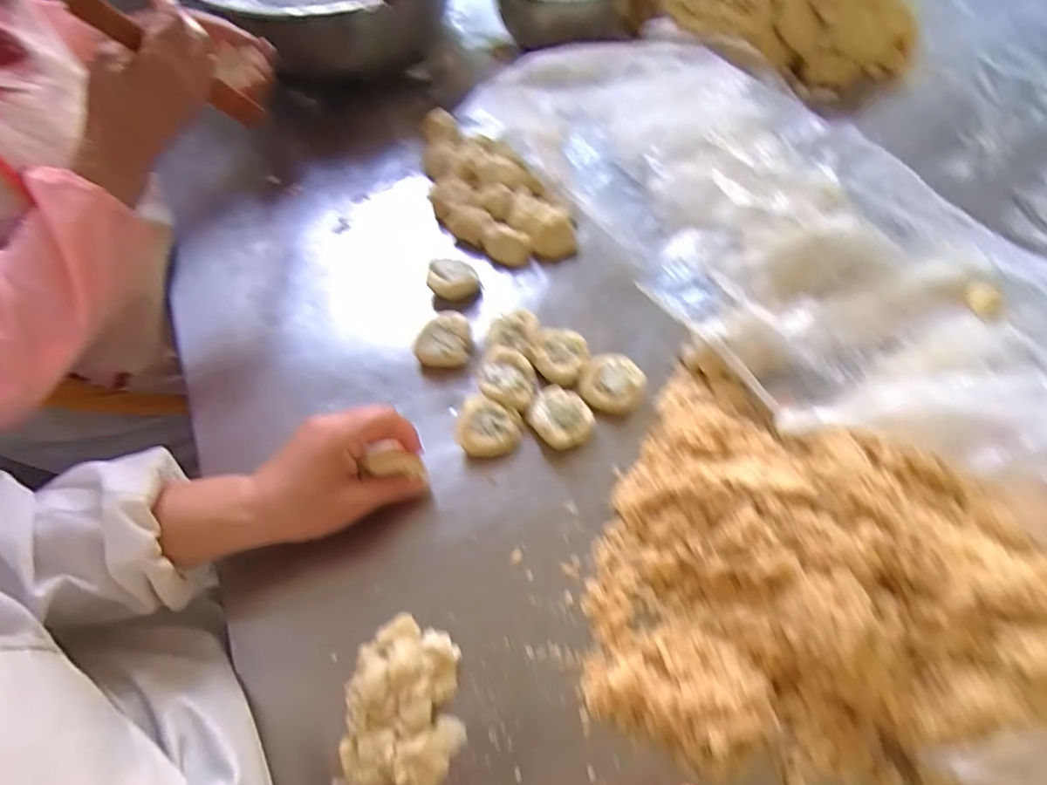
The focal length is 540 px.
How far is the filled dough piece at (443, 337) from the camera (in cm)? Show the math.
Edges: (413, 344), (473, 344)
Real size ≈ 5.5 cm
Size in pixels = 473 − 413 = 60 px
Depth = focal length × real size / size in pixels = 540 × 5.5 / 60 = 49.5 cm
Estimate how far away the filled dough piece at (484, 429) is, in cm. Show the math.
Edges: (454, 426), (522, 426)
Real size ≈ 5.7 cm
Size in pixels = 522 − 454 = 68 px
Depth = focal length × real size / size in pixels = 540 × 5.7 / 68 = 45.3 cm
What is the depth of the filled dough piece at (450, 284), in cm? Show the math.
Edges: (426, 282), (481, 282)
Real size ≈ 5.4 cm
Size in pixels = 481 − 426 = 55 px
Depth = focal length × real size / size in pixels = 540 × 5.4 / 55 = 53.0 cm
